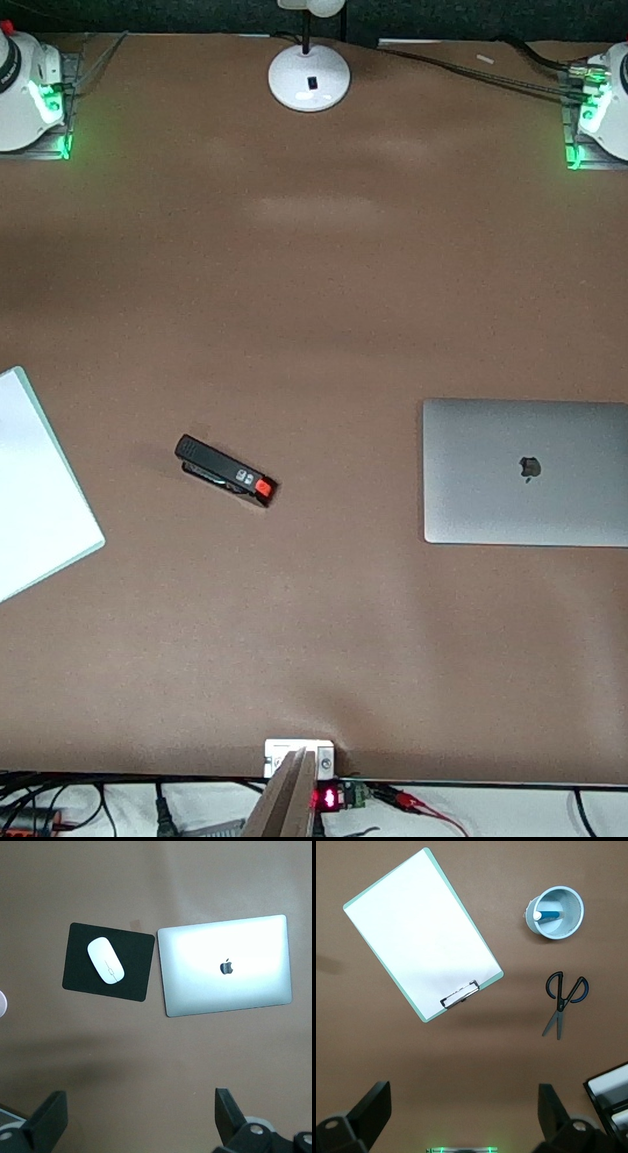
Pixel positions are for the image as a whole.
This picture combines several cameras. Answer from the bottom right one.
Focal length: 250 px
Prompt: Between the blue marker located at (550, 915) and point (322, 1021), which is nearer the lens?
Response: blue marker located at (550, 915)

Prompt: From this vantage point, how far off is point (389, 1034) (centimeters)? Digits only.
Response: 61.5

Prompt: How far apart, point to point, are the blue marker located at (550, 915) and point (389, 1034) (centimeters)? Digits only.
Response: 44.8

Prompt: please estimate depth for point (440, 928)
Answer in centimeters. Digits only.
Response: 54.7

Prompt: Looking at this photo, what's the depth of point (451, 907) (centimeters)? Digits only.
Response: 53.6

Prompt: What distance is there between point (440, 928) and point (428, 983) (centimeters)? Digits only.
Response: 12.5

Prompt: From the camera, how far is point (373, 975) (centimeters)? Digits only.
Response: 58.2

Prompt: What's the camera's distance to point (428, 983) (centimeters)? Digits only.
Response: 57.8

